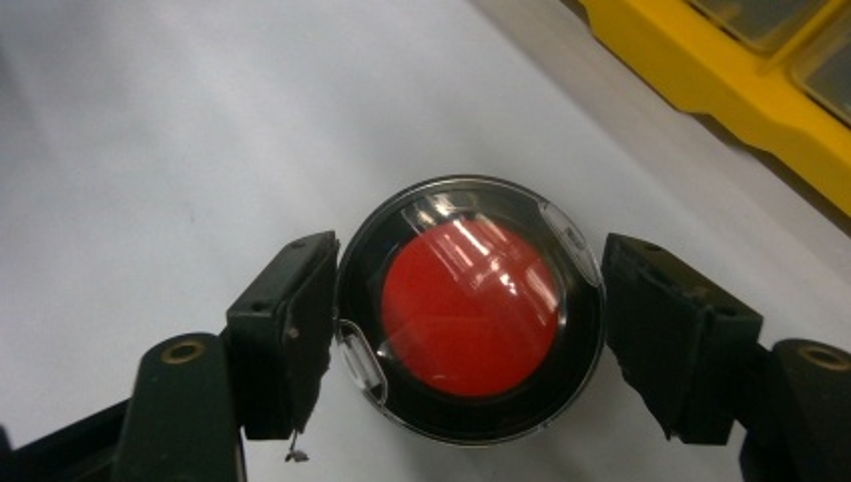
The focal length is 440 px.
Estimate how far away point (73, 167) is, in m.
0.170
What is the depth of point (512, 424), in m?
0.077
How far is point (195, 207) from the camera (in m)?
0.162
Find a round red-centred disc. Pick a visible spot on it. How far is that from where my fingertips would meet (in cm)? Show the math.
Where the fingertips would meet: pixel (459, 265), depth ≈ 11.2 cm
Round red-centred disc: pixel (472, 308), depth ≈ 8.2 cm
Forward = object depth - fingertip depth = 8.2 - 11.2 = -3.0 cm
Right of the fingertips ≈ 0.0 cm
Down from the fingertips ≈ 0.6 cm
Total distance = sqrt(forward^2 + right^2 + down^2) = sqrt((-3.0)^2 + 0.0^2 + 0.6^2) = 3.1 cm
